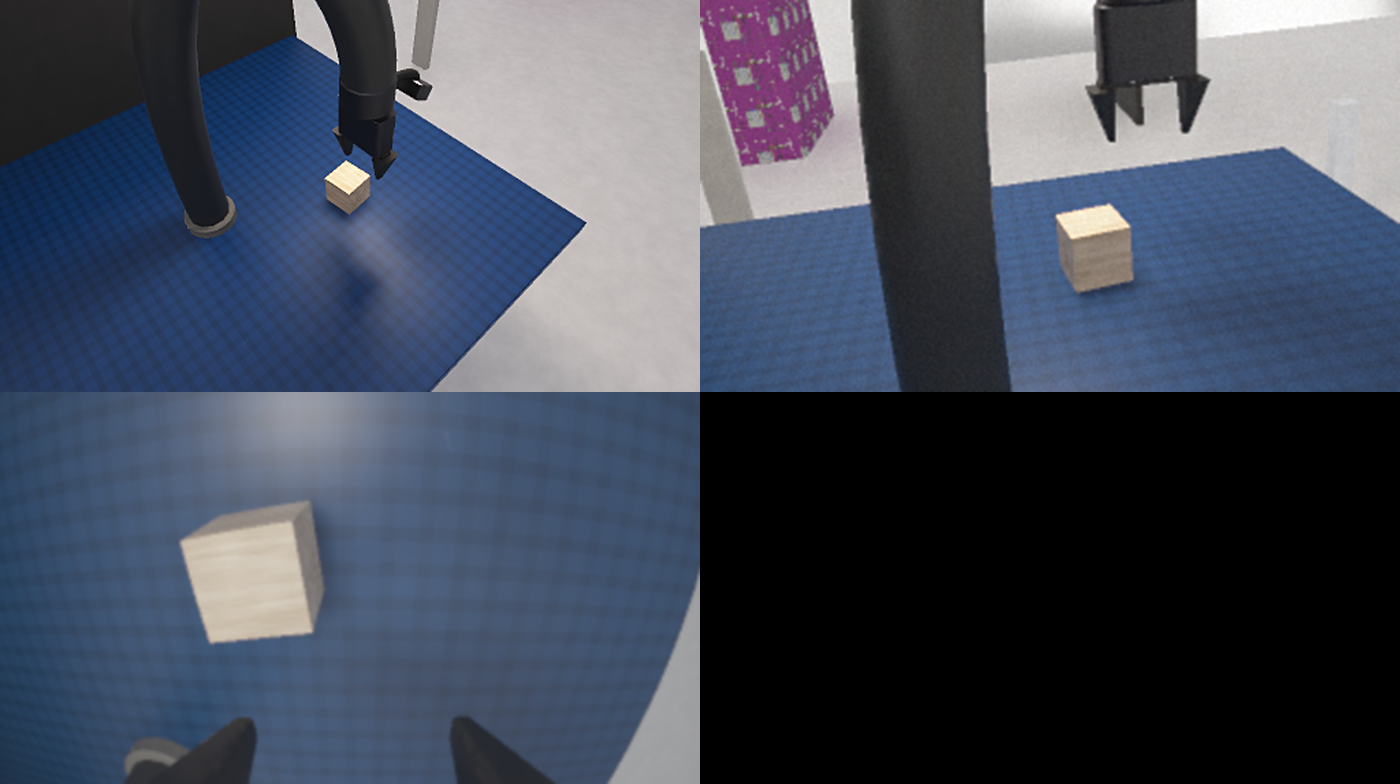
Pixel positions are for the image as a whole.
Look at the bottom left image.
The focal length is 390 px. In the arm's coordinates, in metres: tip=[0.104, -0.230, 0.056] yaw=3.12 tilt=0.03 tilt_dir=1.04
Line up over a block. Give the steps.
Block: pixel (257, 573)
Going straight down, the gripper lands at: (361, 574)
Offset right in the picture ≈ -0.048 m
Offset up in the picture ≈ 0.022 m
Picture right, in the arm's axes = (cos(yaw), sin(yaw)) = (cos(3.12), sin(3.12)) = (-1.000, 0.022)
Picture up, in the arm's axes = (-sin(yaw), cos(yaw)) = (-0.022, -1.000)
Move = offset right × picture right + offset up × picture up = -0.048 × (-1.000, 0.022) + 0.022 × (-0.022, -1.000) = (0.048, -0.023) m
Goal = tip + move = (0.104, -0.230) + (0.048, -0.023) = (0.152, -0.253) m
Distance to move = √(0.048² + (-0.023)²) = 0.053 m
Lined up to begin with (within 0.02 m)? 0.053 ≥ 0.02, so no
